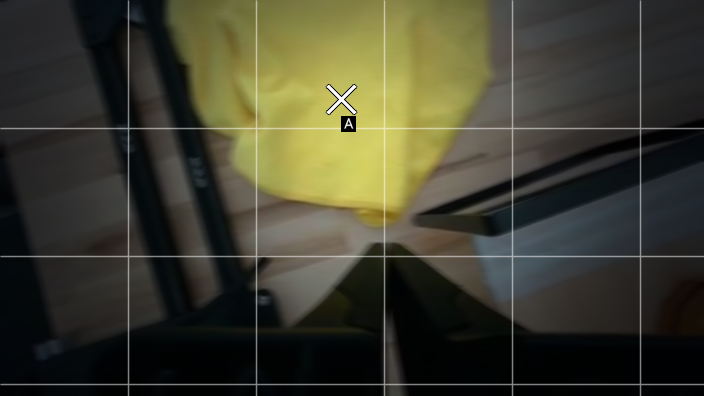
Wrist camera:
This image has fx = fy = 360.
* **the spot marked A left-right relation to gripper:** left
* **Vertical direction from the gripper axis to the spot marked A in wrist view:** up
